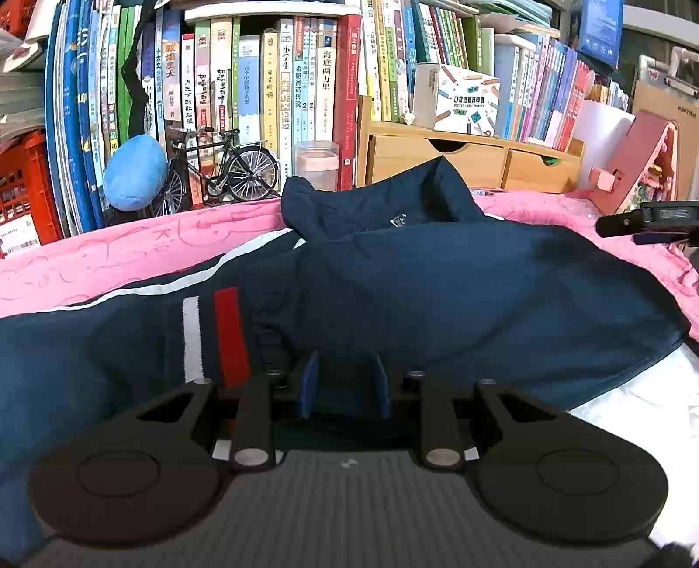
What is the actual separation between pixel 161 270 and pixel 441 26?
48.9cm

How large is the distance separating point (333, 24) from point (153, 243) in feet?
1.03

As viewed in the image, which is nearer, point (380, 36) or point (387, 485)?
point (387, 485)

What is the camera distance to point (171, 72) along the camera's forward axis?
0.836 feet

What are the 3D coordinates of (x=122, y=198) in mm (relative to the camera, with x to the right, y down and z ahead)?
(-214, -80, 249)

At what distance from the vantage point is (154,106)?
26.5 centimetres

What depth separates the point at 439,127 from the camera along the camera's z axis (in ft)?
1.25

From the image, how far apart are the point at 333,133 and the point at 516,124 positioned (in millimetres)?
314

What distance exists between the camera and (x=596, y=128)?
0.45m

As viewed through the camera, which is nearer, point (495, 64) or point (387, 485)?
point (387, 485)

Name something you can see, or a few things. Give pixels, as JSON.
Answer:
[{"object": "navy jacket", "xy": [459, 306]}]

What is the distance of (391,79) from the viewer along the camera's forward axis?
1.274ft

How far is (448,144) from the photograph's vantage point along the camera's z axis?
409mm

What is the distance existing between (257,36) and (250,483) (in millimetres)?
411

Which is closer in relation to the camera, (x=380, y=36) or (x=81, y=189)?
(x=81, y=189)

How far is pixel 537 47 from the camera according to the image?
37.0cm

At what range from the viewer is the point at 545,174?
1.573 ft

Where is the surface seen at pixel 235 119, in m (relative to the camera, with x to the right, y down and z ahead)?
(-0.129, -0.187, 0.326)
